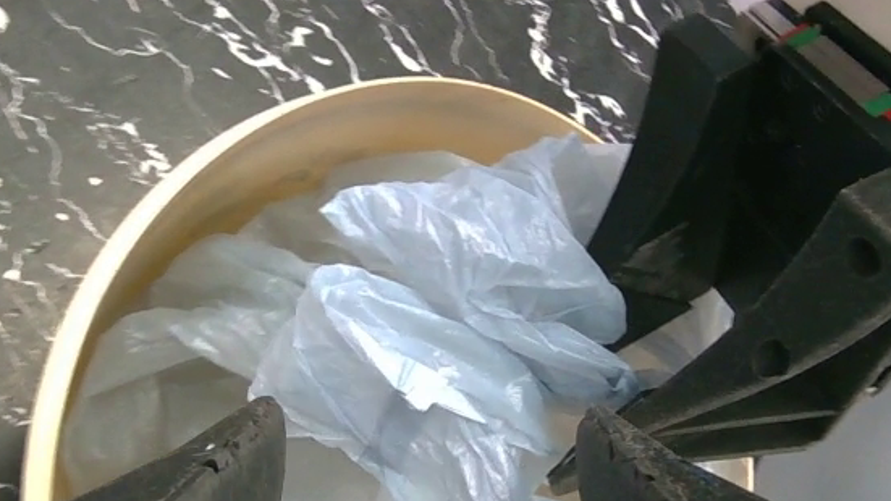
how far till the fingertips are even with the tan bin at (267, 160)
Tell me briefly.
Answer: 9.0 centimeters.
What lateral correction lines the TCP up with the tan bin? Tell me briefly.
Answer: Estimate: 4.9 centimeters to the left.
